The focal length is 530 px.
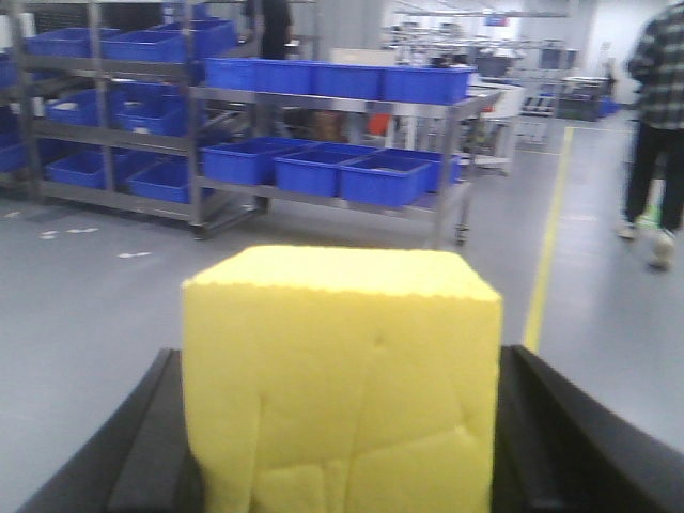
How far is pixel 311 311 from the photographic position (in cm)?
8.0

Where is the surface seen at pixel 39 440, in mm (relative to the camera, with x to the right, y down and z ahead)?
(-835, 559, 1482)

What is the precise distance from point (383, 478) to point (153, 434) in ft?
0.122

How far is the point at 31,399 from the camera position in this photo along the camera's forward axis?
165.1 centimetres

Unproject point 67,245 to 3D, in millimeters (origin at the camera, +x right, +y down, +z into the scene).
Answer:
(-1467, 33, 2877)

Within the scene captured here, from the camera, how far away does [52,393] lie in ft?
5.503

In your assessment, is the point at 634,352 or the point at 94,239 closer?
the point at 634,352

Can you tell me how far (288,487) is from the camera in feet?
0.278

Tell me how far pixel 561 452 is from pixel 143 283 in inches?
100.61

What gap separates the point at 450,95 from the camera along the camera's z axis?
2308 mm

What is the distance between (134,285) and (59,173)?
1414 millimetres

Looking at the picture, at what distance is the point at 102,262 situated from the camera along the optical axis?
267.1 centimetres

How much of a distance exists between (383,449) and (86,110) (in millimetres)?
3581

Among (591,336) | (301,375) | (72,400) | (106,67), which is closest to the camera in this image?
(301,375)

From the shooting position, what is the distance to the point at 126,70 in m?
2.903

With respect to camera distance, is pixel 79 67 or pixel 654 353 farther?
pixel 79 67

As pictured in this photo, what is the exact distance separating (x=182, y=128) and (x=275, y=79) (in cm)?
78.9

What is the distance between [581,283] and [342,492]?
277.5 cm

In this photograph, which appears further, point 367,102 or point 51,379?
point 367,102

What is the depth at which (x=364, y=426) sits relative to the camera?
84mm

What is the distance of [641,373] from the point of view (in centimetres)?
188.0

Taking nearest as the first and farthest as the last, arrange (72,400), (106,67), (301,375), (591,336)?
(301,375) → (72,400) → (591,336) → (106,67)

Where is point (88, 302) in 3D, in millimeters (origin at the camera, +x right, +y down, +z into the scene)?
(-1067, 270, 2259)
